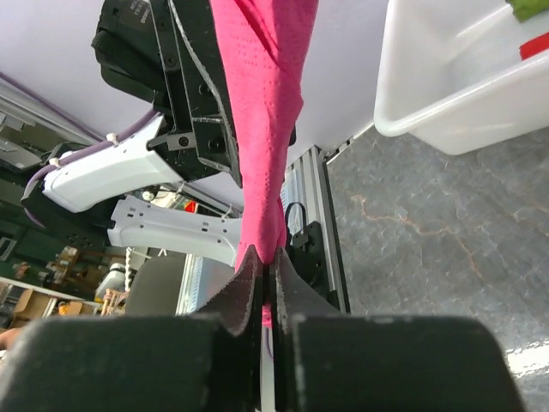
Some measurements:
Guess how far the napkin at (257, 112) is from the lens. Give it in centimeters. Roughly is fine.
around 9 centimeters
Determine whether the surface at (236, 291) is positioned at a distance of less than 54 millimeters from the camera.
no
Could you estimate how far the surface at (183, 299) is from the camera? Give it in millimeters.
around 980 millimeters
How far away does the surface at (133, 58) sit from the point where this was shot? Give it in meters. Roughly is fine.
around 0.25 meters
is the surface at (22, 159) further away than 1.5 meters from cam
no
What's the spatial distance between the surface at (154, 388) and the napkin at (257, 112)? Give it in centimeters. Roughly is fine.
around 7 centimeters
